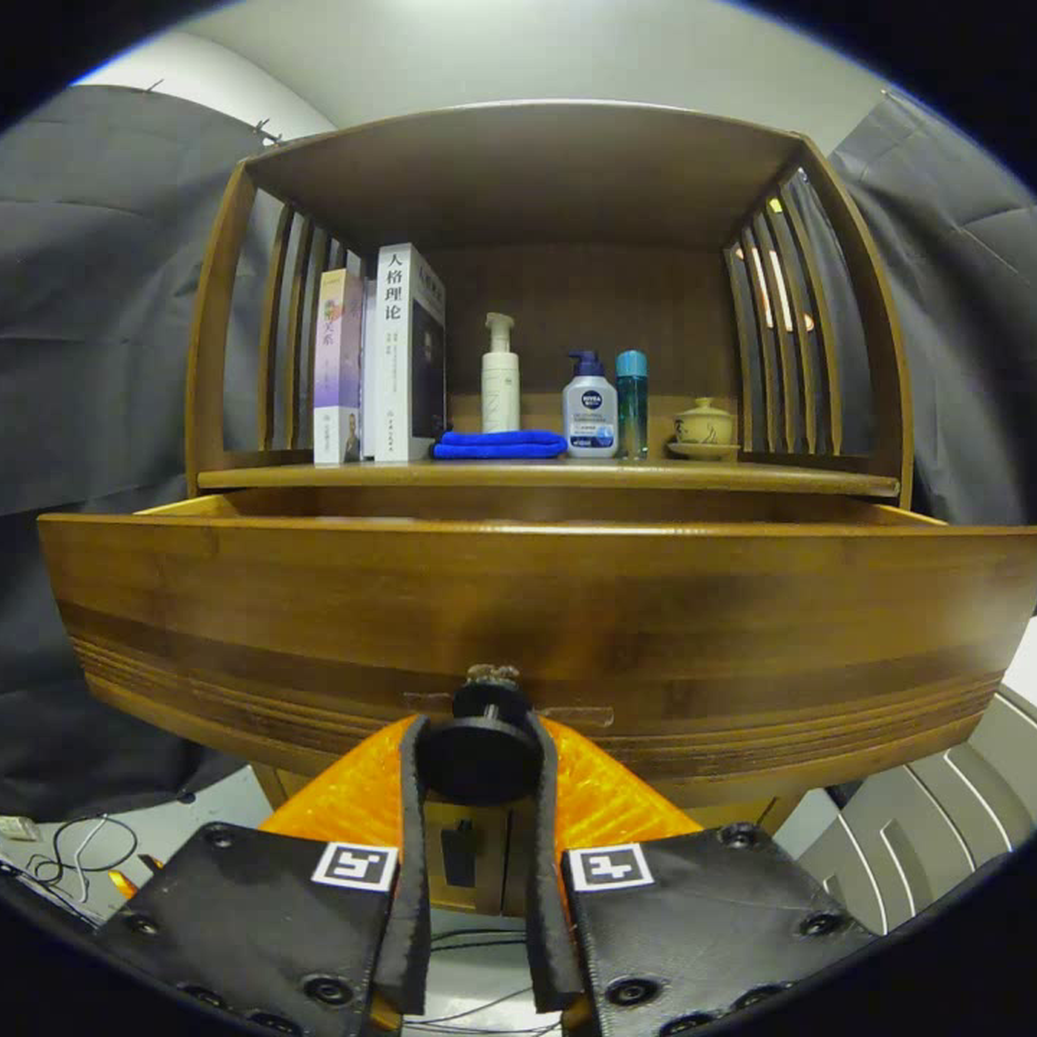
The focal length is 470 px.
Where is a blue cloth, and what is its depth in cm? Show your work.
Position in the image: (467, 444)
Opposite edges: (437, 444), (565, 444)
Apparent span = 565 - 437 = 128 px
Physical span: about 14.7 cm
Distance from the camera = focal length * physical span / apparent span = 470 * 14.7 / 128 = 54.0 cm
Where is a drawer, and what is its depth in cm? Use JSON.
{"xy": [761, 635], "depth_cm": 14.1}
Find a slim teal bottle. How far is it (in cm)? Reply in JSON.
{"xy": [633, 369], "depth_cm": 54.1}
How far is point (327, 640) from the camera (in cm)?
16.0
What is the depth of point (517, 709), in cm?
13.6
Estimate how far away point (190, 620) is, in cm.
16.8
